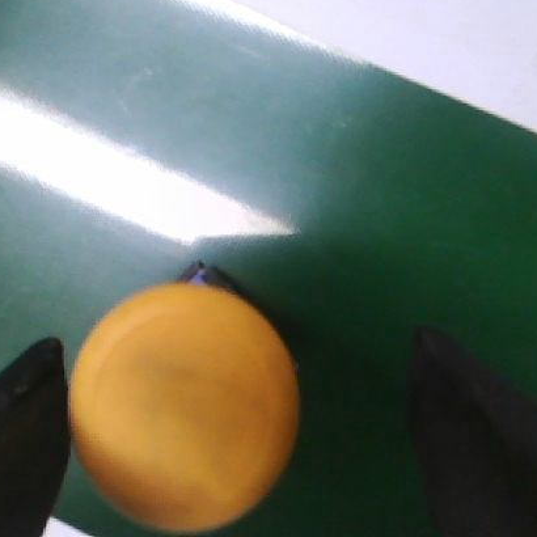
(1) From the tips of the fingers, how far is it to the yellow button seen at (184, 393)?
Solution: 3 centimeters.
